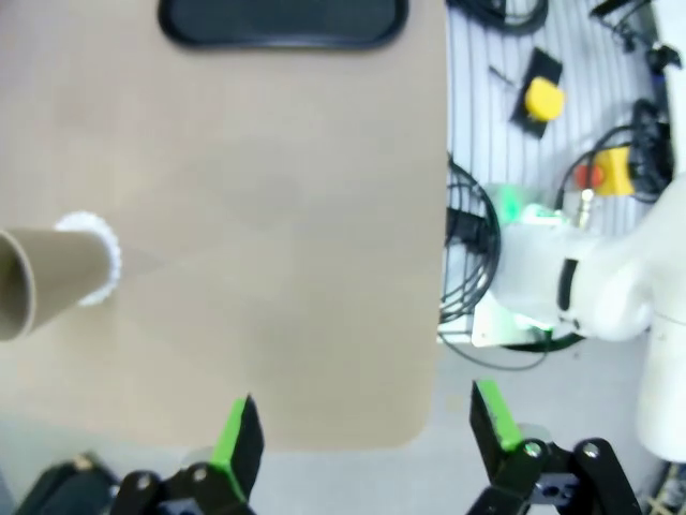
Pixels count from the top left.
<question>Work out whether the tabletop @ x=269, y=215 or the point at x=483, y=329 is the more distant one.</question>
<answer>the point at x=483, y=329</answer>
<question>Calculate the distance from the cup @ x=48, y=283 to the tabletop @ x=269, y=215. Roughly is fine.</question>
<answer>about 212 millimeters</answer>
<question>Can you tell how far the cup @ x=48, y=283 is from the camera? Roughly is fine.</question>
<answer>about 226 millimeters</answer>
